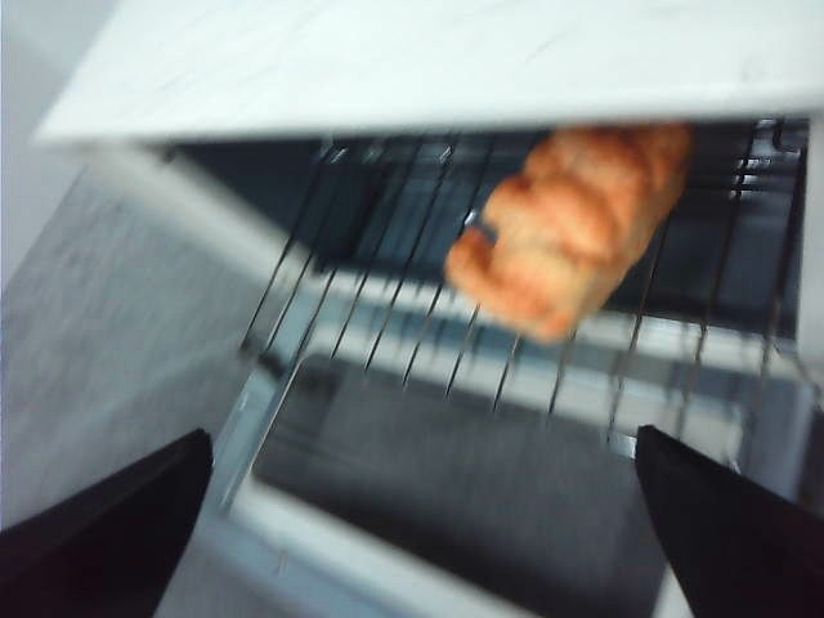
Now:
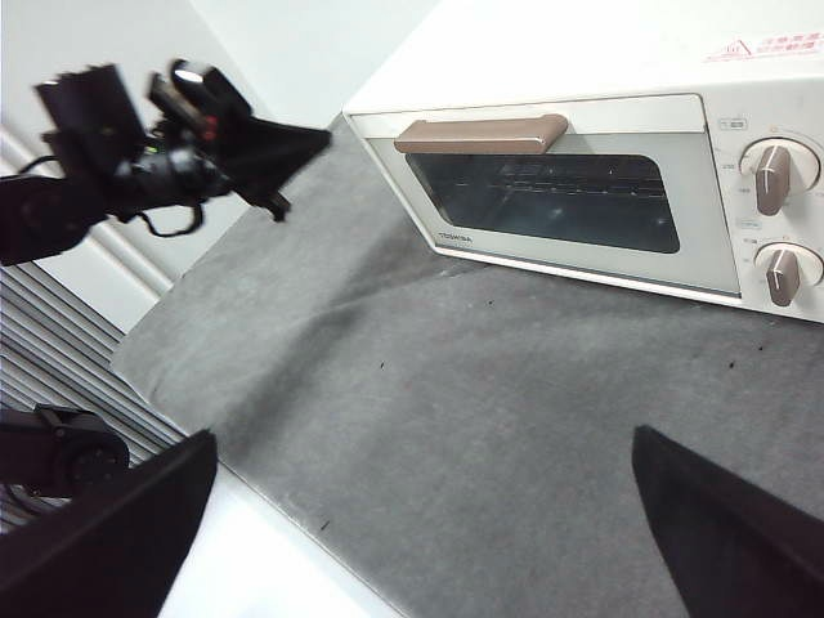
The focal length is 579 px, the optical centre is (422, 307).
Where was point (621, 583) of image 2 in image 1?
out of view
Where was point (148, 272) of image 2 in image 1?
out of view
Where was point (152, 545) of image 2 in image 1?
on the gripper
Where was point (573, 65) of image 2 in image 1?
[463, 20]
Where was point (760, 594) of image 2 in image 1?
on the gripper
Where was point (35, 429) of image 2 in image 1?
out of view
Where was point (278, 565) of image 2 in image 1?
out of view
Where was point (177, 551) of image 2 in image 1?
on the gripper
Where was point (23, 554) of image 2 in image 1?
on the gripper
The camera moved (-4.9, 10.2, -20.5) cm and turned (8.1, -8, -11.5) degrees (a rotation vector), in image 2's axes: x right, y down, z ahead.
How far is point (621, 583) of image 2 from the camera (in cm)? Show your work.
In image 1: out of view, so can't triangulate
Depth by eye ≈ 34.8 cm
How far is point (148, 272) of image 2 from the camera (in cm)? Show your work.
In image 1: out of view, so can't triangulate
Depth by eye ≈ 141.5 cm
